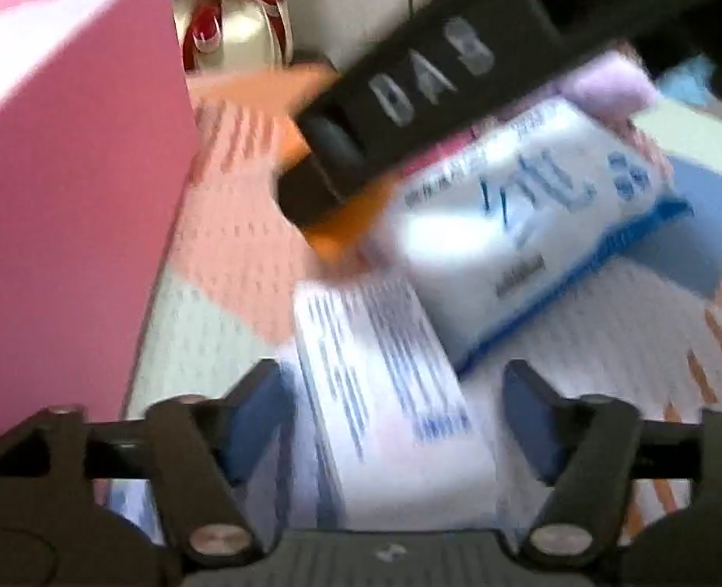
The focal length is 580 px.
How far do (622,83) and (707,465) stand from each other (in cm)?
22.0

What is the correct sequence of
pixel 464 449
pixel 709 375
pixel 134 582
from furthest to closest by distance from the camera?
pixel 709 375, pixel 464 449, pixel 134 582

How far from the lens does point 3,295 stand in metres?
0.114

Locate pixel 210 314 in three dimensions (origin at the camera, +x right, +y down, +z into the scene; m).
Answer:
(-0.057, 0.009, 0.215)

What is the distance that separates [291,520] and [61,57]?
14.6cm

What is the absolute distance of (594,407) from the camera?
0.102 meters

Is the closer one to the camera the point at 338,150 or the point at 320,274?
the point at 338,150

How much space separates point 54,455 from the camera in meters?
0.080

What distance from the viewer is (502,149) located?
224 millimetres

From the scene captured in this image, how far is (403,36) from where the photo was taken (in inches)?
2.67

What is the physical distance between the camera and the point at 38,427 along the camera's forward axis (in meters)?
0.089

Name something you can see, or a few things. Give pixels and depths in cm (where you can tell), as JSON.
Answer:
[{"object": "blue-and-white wipes pack", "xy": [537, 223], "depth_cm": 20.1}, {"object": "orange ball", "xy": [342, 231]}, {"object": "white tissue pack", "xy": [389, 402], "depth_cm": 14.5}]

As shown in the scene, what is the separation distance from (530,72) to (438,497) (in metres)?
0.095

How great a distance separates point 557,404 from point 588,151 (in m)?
0.140

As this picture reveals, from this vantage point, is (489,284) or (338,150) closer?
(338,150)

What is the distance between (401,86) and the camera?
0.238 ft

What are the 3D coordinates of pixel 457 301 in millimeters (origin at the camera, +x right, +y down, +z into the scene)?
(32, 3, 193)

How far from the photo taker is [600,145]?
8.43 inches
